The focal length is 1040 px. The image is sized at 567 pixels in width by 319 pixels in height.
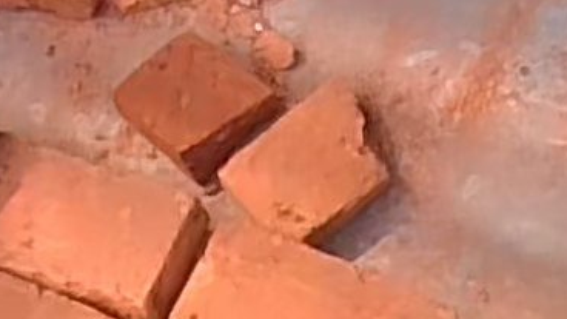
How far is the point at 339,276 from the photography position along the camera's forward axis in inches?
31.17

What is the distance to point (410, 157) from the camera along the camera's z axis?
96.5 centimetres

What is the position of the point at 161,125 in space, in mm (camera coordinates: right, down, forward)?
(-110, -31, 944)

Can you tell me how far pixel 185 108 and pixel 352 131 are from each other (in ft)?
0.506

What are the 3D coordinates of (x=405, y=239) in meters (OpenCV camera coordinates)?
(0.111, 0.072, 0.938)

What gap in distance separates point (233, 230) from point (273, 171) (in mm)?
119

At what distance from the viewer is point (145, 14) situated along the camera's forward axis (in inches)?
41.22

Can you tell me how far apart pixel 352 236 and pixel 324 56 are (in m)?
0.181

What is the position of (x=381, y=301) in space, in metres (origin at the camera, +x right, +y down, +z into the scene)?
(0.074, 0.107, 0.788)

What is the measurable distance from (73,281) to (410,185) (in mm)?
318

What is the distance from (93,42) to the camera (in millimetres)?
1046

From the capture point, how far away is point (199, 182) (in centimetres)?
95.1

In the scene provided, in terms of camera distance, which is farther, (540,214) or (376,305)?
(540,214)

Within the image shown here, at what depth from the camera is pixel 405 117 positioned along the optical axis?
975mm

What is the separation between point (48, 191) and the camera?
0.849 m

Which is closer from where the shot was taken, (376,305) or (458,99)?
(376,305)

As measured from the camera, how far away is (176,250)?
32.11 inches

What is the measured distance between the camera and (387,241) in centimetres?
93.8

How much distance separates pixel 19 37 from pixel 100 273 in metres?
0.343

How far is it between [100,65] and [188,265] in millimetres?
300
